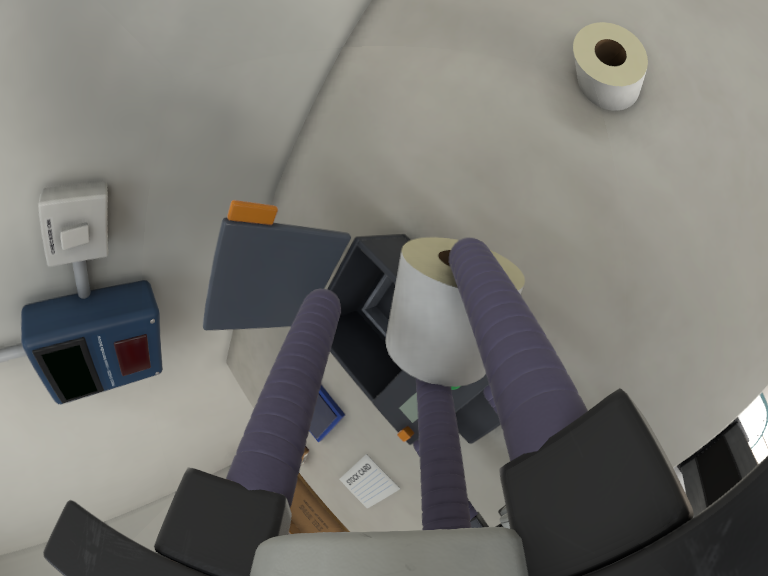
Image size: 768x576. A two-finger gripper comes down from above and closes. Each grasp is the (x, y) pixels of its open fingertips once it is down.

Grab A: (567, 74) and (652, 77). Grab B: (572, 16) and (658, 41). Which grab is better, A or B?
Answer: A

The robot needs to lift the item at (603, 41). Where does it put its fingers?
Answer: [[563, 61], [655, 84]]

